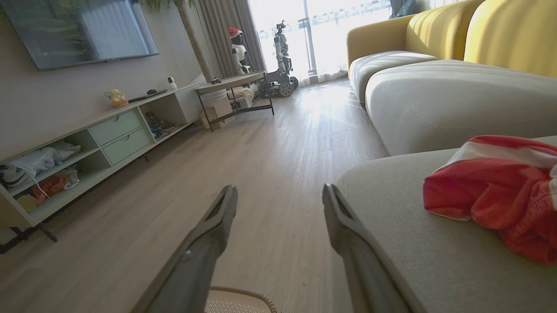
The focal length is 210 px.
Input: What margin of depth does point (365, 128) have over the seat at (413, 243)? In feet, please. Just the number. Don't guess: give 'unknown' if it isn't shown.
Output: 4.1
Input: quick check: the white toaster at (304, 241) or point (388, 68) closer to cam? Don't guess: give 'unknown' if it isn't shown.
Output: unknown
